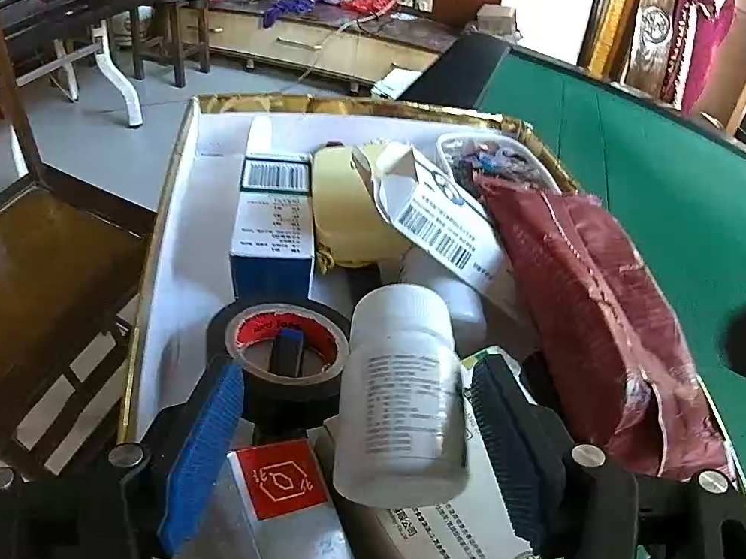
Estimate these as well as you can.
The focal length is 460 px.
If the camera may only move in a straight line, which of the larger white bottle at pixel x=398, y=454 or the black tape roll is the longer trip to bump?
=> the black tape roll
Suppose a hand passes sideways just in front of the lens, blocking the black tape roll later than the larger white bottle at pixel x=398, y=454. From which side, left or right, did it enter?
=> right
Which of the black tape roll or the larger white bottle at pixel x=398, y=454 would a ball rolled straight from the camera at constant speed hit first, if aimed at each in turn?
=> the larger white bottle
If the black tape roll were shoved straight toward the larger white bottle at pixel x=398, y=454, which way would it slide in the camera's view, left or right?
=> right
